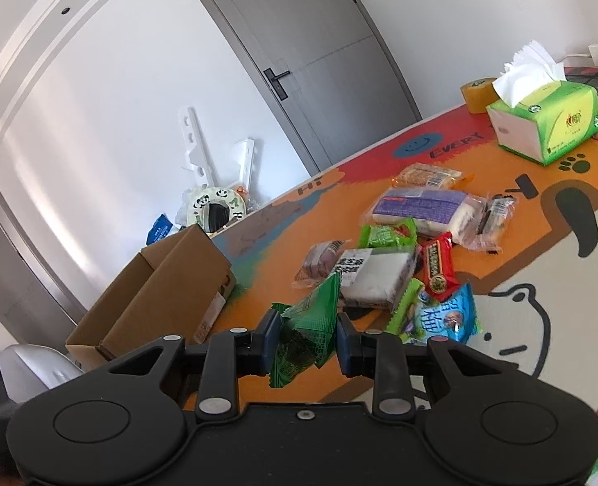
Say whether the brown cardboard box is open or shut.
The brown cardboard box is open.
What's the distance to the spot at pixel (228, 221) from the camera position? Tell me briefly.
Close to 6.2 feet.
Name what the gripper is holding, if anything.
A green snack packet
distance from camera to the cardboard box at (161, 285)? Tell me briefly.
I'd say 1.0 feet.
Okay, the spot at pixel (539, 120) versus the spot at pixel (153, 64): which one's closer to the camera? Tell me briefly.
Should be the spot at pixel (539, 120).
How far back from the lens is the green snack packet at (307, 329)? Tell me briefly.
Looks like 0.4 feet.
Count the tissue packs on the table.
One tissue pack
